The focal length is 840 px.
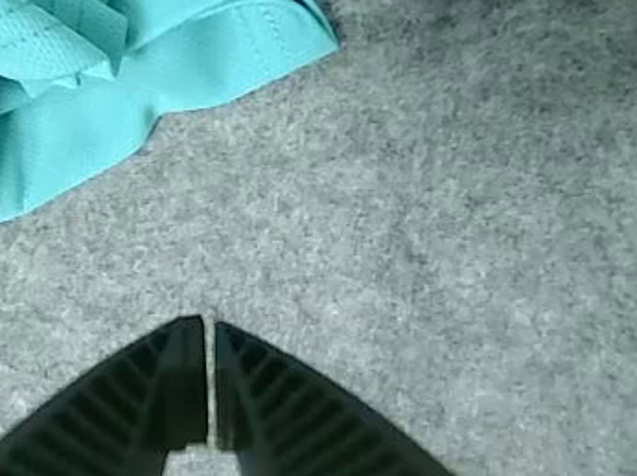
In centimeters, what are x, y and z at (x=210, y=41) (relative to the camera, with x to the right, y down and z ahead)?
(-2.3, -4.2, 17.7)

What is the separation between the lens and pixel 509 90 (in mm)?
188

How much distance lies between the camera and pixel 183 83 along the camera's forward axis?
18.1cm

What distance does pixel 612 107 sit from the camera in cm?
19.0

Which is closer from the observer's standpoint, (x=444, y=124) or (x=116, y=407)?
(x=116, y=407)

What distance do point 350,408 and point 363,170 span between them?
0.091m

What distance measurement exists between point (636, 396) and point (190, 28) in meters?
0.141

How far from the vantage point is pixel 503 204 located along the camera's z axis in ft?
0.656

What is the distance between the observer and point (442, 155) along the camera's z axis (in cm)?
19.5

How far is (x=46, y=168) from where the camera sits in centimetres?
18.6

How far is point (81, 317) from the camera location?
0.207 m

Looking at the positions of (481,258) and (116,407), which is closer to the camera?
(116,407)

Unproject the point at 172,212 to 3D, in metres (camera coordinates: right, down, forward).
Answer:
(-0.035, -0.006, 0.197)

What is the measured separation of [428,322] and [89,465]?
4.90 inches

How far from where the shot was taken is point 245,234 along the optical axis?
0.200 metres

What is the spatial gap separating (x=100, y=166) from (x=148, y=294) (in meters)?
0.037

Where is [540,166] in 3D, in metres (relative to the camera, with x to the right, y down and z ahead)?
(0.050, -0.017, 0.197)

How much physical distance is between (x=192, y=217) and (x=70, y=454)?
103mm

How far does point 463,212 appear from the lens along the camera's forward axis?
0.200 meters

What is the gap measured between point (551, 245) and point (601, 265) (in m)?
0.013
